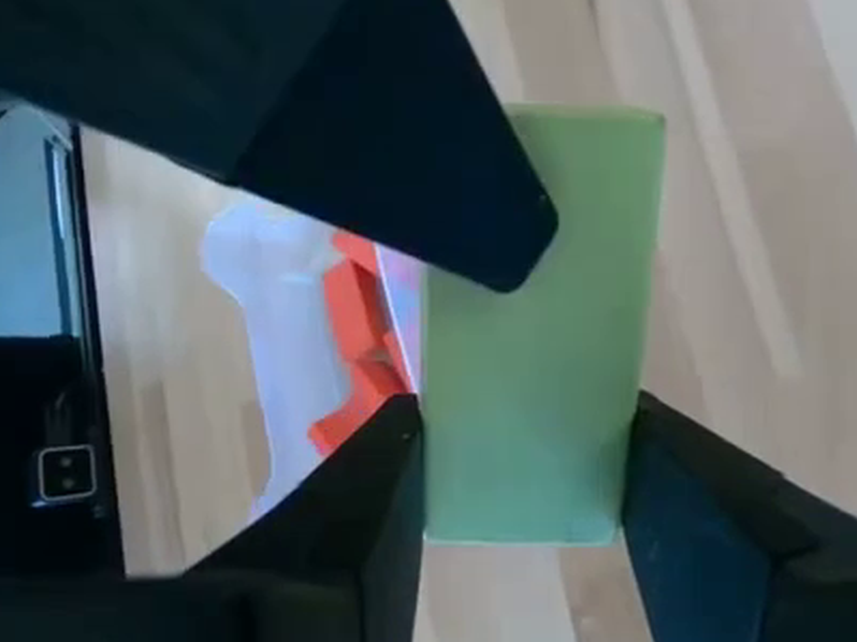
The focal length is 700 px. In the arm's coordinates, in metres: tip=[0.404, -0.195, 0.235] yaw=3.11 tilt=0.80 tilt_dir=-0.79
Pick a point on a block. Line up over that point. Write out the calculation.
Block: at (548, 316)
Spot straight below the gripper: (526, 432)
Offset right in the image ≈ 0.013 m
Offset up in the image ≈ 0.015 m
Image right, in the arm's axes = (cos(yaw), sin(yaw)) = (cos(3.11), sin(3.11)) = (-1.000, 0.032)
Image up, in the arm's axes = (-sin(yaw), cos(yaw)) = (-0.032, -1.000)
Move = offset right × image right + offset up × image up = 0.013 × (-1.000, 0.032) + 0.015 × (-0.032, -1.000) = (-0.013, -0.015) m
New position = tip + move = (0.404, -0.195) + (-0.013, -0.015) = (0.391, -0.210) m
Length of the move = √((-0.013)² + (-0.015)²) = 0.01985 m
Lined up already (within 0.02 m)? 0.01985 < 0.02, so yes
